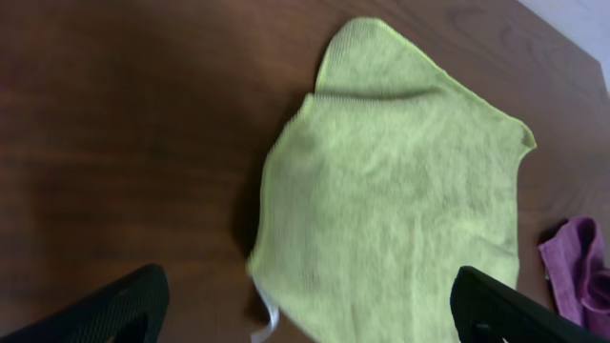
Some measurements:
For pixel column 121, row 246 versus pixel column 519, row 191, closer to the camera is pixel column 121, row 246.
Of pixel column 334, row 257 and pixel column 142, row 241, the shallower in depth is pixel column 142, row 241.
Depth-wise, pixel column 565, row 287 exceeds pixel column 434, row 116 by 9 cm.
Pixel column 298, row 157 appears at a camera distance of 20 cm.
